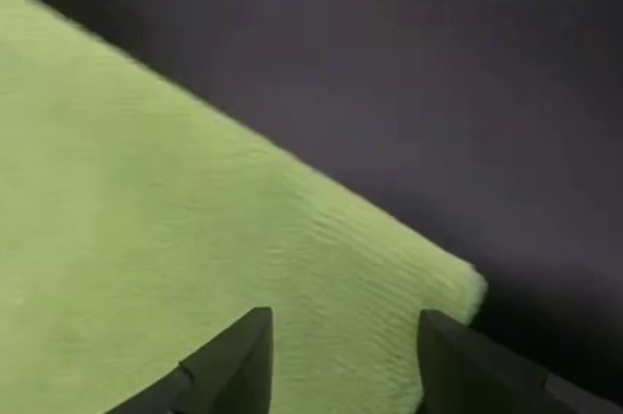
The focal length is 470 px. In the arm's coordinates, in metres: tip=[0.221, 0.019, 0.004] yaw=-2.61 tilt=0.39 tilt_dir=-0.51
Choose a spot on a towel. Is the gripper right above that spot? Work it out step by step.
Towel: at (457, 284)
Going straight down, the gripper lands at: (357, 312)
Offset right in the picture ≈ 0.026 m
Offset up in the picture ≈ 0.008 m
Picture right, in the arm's axes = (cos(yaw), sin(yaw)) = (cos(-2.61), sin(-2.61)) = (-0.862, -0.507)
Picture up, in the arm's axes = (-sin(yaw), cos(yaw)) = (0.507, -0.862)
Move = offset right · picture right + offset up · picture up = 0.026 · (-0.862, -0.507) + 0.008 · (0.507, -0.862) = (-0.018, -0.020) m
New position = tip + move = (0.221, 0.019) + (-0.018, -0.020) = (0.203, -0.001) m
Distance to move = √((-0.018)² + (-0.020)²) = 0.027 m
Lined up (within 0.02 m)? 0.027 ≥ 0.02, so no
